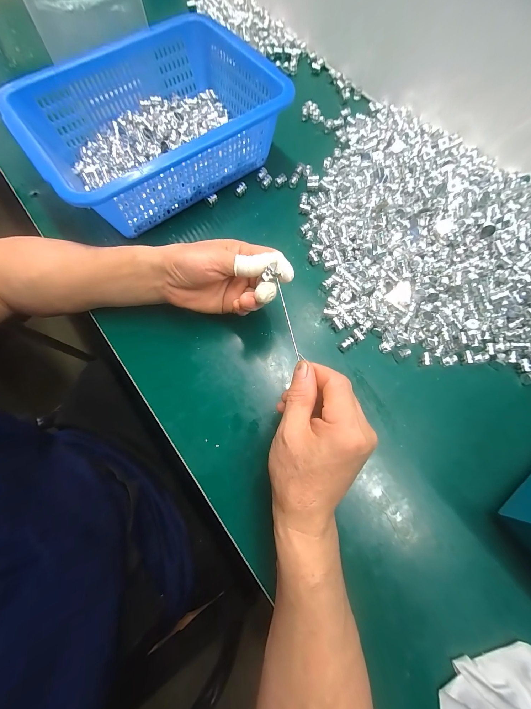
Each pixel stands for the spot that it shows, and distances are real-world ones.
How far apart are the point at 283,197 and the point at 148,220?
0.642 ft

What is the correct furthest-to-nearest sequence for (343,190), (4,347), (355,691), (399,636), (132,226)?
(4,347) > (343,190) > (132,226) > (399,636) > (355,691)

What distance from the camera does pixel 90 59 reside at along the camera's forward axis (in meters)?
0.350

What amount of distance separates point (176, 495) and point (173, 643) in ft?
0.946

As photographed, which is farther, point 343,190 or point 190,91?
point 190,91

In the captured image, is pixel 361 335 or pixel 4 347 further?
pixel 4 347

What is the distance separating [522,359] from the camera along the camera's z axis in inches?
11.65

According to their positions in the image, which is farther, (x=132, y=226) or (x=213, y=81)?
(x=213, y=81)

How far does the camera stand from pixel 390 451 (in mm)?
278

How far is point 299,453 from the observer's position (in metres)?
0.191

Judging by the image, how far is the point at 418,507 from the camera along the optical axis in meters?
0.263

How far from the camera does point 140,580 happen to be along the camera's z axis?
0.330 m

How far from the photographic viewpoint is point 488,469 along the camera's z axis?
0.867ft

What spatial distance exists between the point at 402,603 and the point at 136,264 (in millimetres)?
418

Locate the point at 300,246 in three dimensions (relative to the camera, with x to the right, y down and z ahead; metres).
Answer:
(0.049, -0.148, 0.366)

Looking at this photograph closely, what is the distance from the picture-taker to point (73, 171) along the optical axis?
374 mm

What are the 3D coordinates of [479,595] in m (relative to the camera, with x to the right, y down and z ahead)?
(0.202, 0.228, 0.235)

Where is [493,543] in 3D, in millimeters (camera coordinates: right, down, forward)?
(223, 185, 244)

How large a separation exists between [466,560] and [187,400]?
32.6 cm

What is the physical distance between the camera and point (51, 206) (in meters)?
0.398

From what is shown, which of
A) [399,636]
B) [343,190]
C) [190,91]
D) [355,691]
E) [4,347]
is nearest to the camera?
[355,691]

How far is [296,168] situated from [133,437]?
1.731 feet

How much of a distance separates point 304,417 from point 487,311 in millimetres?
269
